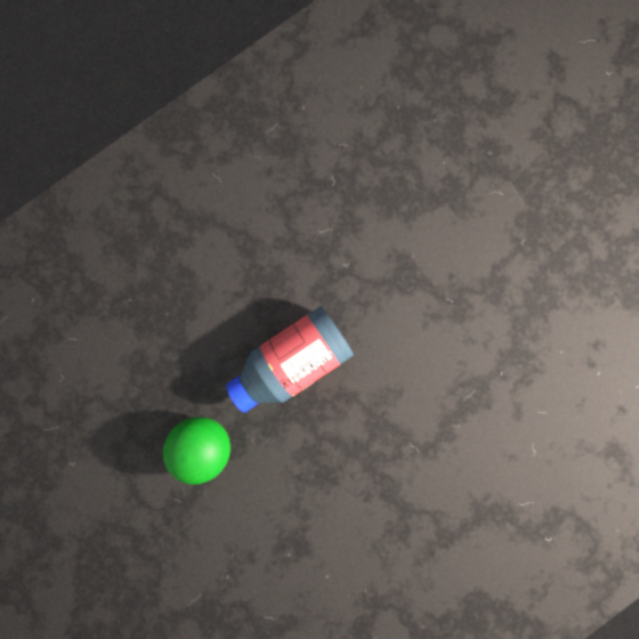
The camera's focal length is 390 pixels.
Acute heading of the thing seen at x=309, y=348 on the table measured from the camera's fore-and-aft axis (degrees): 56
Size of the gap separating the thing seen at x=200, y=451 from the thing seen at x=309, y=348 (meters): 0.026
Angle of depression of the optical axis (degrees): 88
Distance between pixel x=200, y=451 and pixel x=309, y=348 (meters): 0.124
